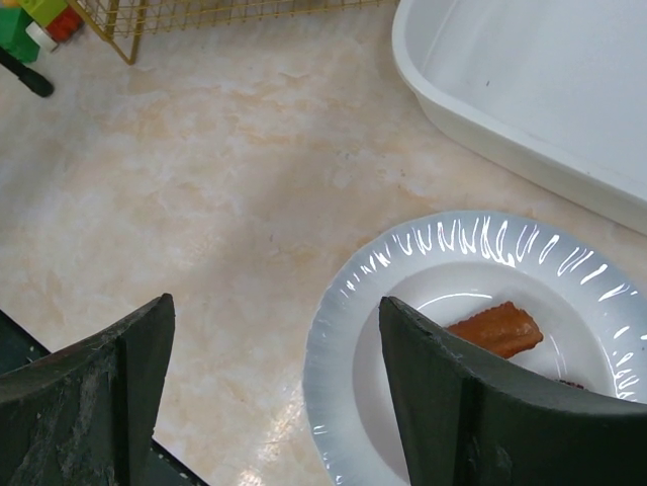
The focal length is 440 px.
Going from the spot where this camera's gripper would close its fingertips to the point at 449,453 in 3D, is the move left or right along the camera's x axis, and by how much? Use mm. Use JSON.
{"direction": "right", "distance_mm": 42}

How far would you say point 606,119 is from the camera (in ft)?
1.07

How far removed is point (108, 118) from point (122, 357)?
0.36m

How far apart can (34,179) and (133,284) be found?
15.3 centimetres

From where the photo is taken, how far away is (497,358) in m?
0.10

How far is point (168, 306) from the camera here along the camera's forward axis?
0.455ft

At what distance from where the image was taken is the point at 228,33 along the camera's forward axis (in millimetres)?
395

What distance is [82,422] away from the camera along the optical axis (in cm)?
7.8

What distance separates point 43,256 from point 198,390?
0.622 feet

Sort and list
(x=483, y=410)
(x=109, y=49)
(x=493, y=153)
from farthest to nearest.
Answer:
1. (x=109, y=49)
2. (x=493, y=153)
3. (x=483, y=410)

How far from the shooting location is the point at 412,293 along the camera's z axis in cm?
29.9

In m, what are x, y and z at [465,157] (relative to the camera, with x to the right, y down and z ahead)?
(0.106, -0.064, 0.338)

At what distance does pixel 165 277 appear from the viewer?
34.8 cm

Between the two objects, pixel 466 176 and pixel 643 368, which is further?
pixel 466 176

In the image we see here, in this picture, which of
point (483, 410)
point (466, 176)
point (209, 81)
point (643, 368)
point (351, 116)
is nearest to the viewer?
point (483, 410)

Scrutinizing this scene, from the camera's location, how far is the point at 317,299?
328 mm

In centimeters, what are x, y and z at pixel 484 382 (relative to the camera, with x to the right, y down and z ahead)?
(2.9, 2.5, 8.0)

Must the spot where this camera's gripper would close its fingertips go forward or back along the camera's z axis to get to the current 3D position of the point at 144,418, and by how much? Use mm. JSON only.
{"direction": "back", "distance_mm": 36}

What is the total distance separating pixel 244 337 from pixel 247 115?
18.6cm

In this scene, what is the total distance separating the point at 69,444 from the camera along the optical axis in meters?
0.07

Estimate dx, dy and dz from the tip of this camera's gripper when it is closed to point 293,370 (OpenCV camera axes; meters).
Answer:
(-0.006, 0.071, 0.170)

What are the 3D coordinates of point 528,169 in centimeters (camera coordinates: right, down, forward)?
(13.3, -4.8, 29.5)

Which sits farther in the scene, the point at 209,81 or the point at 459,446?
the point at 209,81

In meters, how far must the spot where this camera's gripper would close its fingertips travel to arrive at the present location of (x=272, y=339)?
0.19

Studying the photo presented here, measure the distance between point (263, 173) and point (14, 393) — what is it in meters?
0.30

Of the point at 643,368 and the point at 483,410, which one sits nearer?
the point at 483,410

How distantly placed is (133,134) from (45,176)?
3.74 inches
